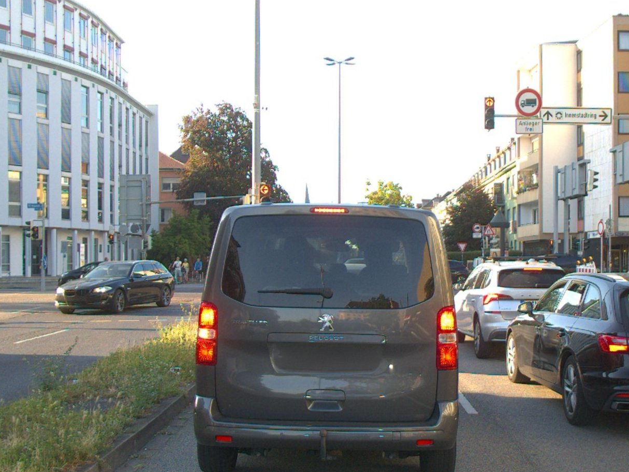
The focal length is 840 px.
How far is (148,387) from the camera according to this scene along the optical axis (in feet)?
26.3

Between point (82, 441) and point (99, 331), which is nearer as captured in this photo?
point (82, 441)

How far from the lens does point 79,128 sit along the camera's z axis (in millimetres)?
68045

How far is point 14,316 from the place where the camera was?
81.3 ft

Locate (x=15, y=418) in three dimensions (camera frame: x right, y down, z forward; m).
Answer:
(-2.42, 1.42, 6.90)

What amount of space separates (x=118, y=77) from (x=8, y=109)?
67.3ft

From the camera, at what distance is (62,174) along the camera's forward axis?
66.0 meters

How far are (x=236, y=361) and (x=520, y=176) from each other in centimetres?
7030

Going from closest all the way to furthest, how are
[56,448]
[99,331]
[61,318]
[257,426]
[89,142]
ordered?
[257,426], [56,448], [99,331], [61,318], [89,142]

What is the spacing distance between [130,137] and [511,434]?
74960 millimetres

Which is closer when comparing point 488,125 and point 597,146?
point 488,125

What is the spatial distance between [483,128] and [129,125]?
61.4 m

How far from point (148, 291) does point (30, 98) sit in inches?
1648

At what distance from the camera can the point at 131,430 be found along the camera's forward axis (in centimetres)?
689

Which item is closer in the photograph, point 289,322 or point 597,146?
point 289,322

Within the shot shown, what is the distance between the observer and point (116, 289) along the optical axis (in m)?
24.9

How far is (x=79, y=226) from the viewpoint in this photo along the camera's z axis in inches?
2665

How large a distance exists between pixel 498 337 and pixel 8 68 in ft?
186

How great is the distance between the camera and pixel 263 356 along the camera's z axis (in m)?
5.47

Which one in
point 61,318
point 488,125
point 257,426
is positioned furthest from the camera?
point 61,318

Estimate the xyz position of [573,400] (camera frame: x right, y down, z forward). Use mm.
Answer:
(2552, 1541, 8092)

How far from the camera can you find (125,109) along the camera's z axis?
77534mm

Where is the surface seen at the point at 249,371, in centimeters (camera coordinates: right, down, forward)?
(-43, 84, 548)
